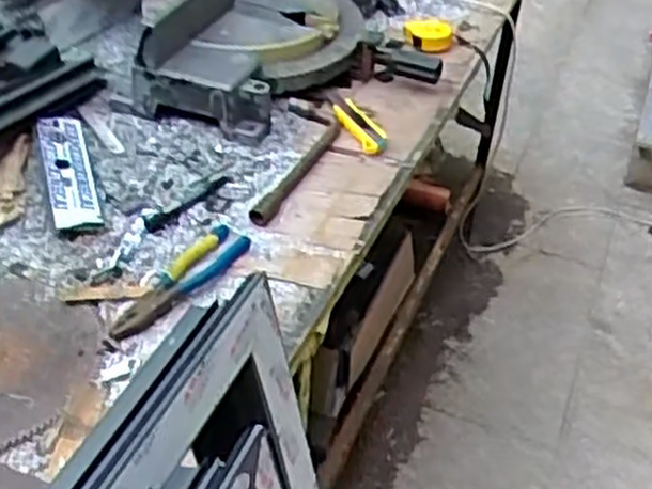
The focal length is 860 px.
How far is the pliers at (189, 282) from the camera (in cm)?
95.0
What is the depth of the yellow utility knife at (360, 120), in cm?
122.7
